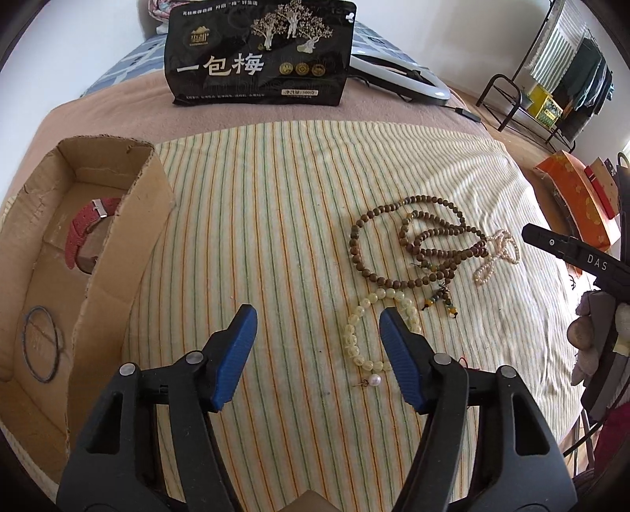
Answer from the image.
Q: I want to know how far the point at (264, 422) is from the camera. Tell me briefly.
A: Relative to the camera, the point at (264, 422) sits at a depth of 12.1 cm.
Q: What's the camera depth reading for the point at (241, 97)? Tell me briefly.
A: Seen from the camera, the point at (241, 97) lies at a depth of 25.7 cm.
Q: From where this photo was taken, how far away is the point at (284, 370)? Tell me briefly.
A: The range from the camera to the point at (284, 370) is 13.9 cm.
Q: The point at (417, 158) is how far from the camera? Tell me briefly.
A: From the lens, the point at (417, 158) is about 25.6 cm away.
